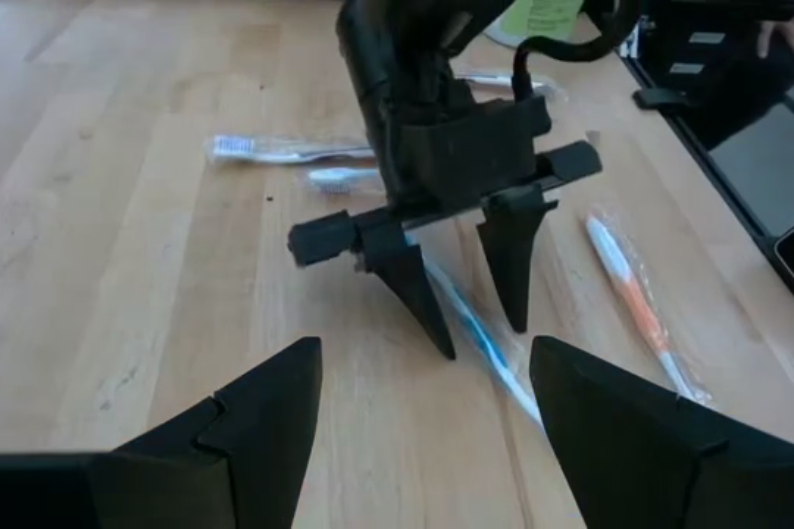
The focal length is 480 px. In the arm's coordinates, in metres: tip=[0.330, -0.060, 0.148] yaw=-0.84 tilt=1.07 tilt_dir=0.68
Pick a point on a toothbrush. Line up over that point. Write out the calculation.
Toothbrush: pixel (280, 152)
Where the gripper would land: (375, 521)
Error right in the picture ≈ -0.078 m
Error up in the picture ≈ 0.263 m
Picture right, in the arm's axes = (cos(yaw), sin(yaw)) = (cos(-0.84), sin(-0.84)) = (0.667, -0.745)
Picture up, in the arm's axes = (-sin(yaw), cos(yaw)) = (0.745, 0.667)
Move = error right × picture right + error up × picture up = -0.078 × (0.667, -0.745) + 0.263 × (0.745, 0.667) = (0.144, 0.234) m
Target = tip + move = (0.330, -0.060) + (0.144, 0.234) = (0.474, 0.174) m
Length of the move = √(0.144² + 0.234²) = 0.275 m
Lined up already (within 0.02 m)? 0.275 ≥ 0.02, so no
